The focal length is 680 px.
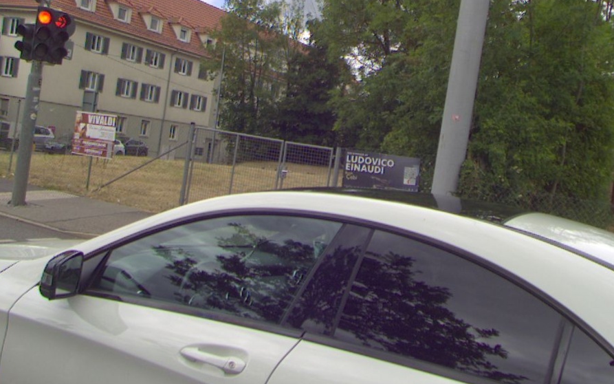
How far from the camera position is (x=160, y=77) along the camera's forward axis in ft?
192

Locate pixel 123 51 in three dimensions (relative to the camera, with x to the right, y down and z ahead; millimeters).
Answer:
(-14936, -10993, 54244)

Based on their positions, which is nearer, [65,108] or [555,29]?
[555,29]

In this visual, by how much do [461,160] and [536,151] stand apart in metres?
1.94

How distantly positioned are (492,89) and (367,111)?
17970 millimetres

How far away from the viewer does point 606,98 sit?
41.7ft

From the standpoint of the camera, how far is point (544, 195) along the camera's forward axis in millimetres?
12840

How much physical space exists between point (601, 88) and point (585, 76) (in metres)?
1.55

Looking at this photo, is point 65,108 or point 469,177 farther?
point 65,108

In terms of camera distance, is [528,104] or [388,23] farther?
[388,23]

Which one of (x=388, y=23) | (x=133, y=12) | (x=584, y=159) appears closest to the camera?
(x=584, y=159)

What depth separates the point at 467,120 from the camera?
953cm

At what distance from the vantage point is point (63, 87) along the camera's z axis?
4975 cm

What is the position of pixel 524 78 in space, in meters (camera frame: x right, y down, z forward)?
(3.83, -1.92, 11.96)

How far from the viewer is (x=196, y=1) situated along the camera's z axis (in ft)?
222

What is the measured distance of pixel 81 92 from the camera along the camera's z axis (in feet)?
168

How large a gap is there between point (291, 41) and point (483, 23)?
137 feet

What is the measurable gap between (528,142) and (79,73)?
45.6 metres

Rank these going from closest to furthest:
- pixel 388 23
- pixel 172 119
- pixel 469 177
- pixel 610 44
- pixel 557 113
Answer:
pixel 469 177
pixel 557 113
pixel 610 44
pixel 388 23
pixel 172 119

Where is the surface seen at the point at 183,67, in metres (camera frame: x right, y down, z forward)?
(-11.34, -10.90, 61.18)

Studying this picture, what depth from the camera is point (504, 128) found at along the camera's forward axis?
9991mm

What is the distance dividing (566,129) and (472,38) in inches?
155

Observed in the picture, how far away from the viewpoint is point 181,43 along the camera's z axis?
199ft
